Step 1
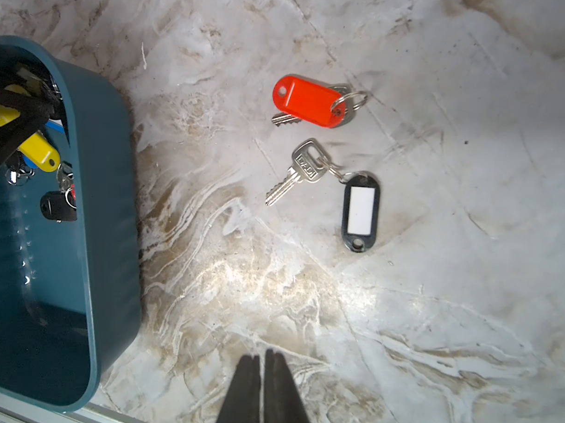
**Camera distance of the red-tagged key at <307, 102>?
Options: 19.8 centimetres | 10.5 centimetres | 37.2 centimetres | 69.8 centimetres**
19.8 centimetres

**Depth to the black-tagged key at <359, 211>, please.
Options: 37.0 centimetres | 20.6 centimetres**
20.6 centimetres

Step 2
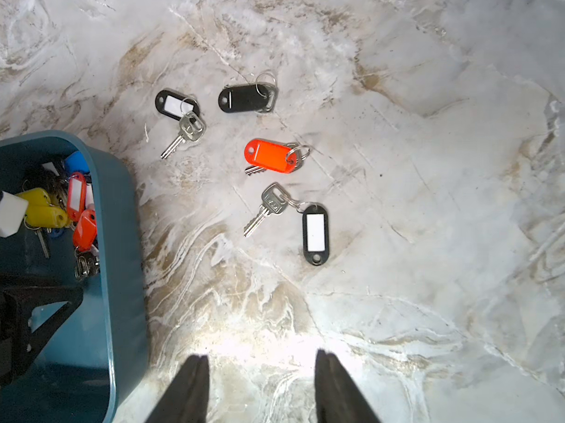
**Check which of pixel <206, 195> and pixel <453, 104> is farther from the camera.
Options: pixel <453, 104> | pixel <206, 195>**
pixel <206, 195>

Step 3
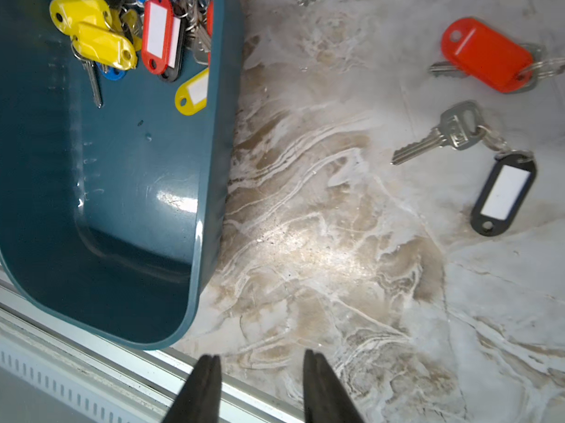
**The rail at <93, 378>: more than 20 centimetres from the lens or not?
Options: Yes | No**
Yes

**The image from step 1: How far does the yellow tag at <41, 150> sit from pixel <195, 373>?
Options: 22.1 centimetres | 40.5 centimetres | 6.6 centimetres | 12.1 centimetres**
22.1 centimetres

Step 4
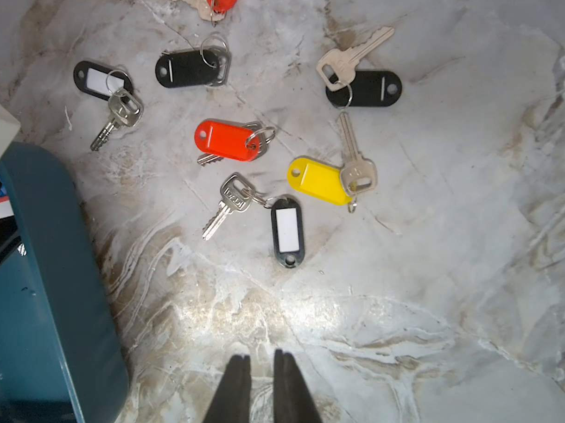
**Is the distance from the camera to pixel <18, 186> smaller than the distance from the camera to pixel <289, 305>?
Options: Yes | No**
Yes

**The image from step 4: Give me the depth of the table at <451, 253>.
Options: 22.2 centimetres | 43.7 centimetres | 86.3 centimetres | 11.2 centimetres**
22.2 centimetres

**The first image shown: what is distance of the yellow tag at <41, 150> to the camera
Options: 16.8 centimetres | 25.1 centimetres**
25.1 centimetres

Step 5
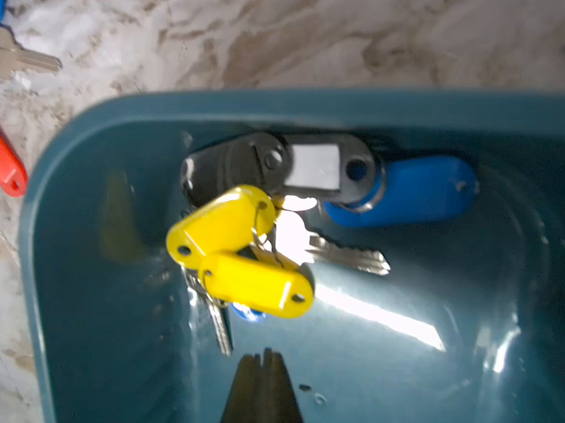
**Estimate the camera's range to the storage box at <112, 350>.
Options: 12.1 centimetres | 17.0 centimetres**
12.1 centimetres

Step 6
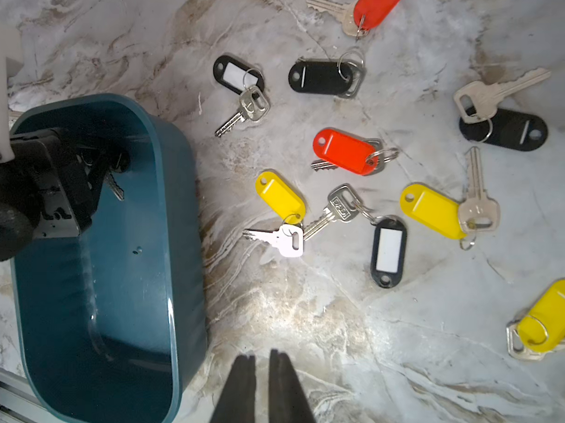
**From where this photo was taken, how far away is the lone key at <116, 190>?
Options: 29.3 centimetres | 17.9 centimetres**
29.3 centimetres

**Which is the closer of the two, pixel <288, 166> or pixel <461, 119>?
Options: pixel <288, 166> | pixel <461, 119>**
pixel <461, 119>

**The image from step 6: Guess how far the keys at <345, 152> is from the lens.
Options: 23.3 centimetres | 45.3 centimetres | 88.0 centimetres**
23.3 centimetres

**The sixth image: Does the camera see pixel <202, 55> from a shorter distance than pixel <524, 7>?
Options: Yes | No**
No

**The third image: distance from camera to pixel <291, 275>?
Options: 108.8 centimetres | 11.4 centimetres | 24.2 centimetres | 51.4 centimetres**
24.2 centimetres

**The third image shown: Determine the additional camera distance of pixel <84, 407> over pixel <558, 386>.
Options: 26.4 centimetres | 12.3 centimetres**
12.3 centimetres

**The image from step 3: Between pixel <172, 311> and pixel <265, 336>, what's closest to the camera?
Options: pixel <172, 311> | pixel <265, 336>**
pixel <172, 311>

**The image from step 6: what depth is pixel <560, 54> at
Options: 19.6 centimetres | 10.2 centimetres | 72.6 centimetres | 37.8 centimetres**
19.6 centimetres

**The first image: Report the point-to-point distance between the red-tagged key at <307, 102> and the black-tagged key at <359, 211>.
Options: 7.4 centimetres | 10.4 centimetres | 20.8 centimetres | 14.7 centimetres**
7.4 centimetres

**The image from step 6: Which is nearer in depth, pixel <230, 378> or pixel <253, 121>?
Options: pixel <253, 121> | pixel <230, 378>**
pixel <230, 378>

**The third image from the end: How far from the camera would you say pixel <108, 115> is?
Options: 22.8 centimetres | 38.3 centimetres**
22.8 centimetres

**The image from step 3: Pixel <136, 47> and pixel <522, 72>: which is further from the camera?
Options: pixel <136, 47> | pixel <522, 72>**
pixel <136, 47>

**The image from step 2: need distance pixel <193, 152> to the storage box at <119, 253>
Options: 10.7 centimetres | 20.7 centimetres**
10.7 centimetres

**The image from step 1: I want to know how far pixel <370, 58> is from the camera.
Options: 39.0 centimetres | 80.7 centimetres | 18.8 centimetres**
18.8 centimetres

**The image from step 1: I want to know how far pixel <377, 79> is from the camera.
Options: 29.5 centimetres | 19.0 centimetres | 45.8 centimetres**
19.0 centimetres

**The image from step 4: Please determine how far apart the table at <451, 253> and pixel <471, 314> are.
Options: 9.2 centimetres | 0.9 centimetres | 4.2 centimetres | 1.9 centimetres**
4.2 centimetres

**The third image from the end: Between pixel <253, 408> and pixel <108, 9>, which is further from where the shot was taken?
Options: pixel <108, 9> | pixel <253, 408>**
pixel <253, 408>

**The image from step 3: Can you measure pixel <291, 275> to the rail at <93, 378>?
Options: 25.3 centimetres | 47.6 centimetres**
25.3 centimetres

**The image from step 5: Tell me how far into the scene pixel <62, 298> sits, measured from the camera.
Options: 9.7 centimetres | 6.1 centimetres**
9.7 centimetres

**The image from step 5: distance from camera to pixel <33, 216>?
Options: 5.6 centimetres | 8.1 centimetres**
8.1 centimetres

